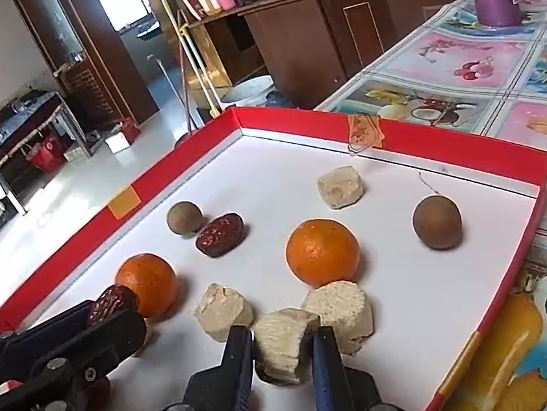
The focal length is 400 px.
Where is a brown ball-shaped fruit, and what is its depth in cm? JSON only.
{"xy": [435, 218], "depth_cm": 17.3}
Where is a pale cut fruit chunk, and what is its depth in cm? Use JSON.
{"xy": [342, 303], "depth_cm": 15.6}
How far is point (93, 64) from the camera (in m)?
3.151
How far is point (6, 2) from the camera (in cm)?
330.6
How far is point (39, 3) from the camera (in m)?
3.384
